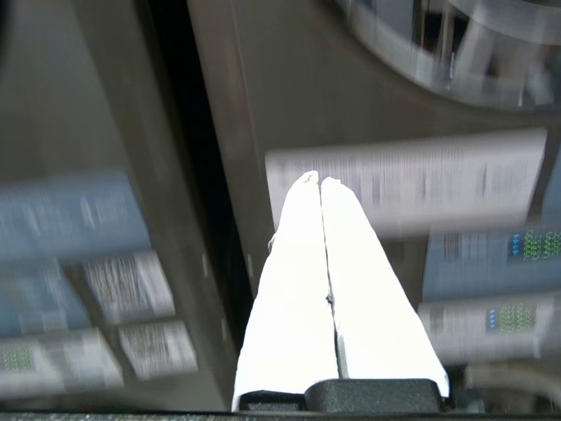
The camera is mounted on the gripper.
Q1. Distance from camera to the point at (449, 269): does it exceed 0.7 meters? Reply YES or NO.
A1. NO

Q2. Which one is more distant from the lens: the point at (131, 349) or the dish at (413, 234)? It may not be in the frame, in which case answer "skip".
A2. skip

Q3. Give the pixel coordinates of a white instruction label. It may not be in the frame, in which case answer "skip".
A3. (406, 175)

Q4. I want to know how far the point at (516, 282) is from the camera.
A4. 0.477 meters

